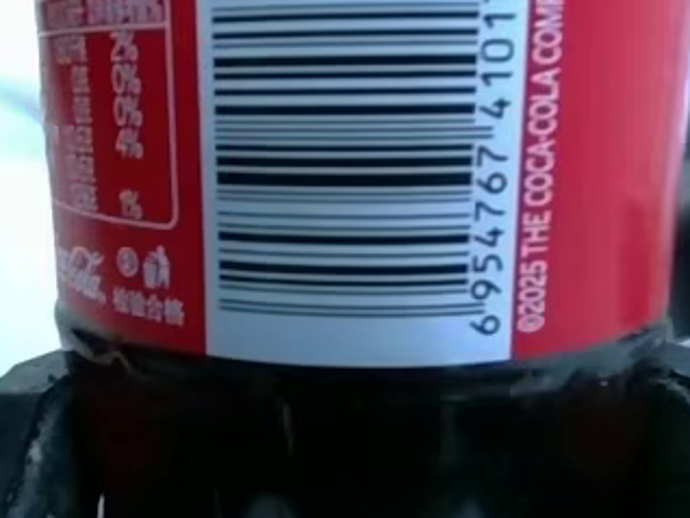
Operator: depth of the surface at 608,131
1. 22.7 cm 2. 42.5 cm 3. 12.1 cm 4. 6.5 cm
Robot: 4.
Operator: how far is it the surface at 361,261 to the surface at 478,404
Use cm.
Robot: 1.4 cm
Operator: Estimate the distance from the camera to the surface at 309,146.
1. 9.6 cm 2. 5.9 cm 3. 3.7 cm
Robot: 2.
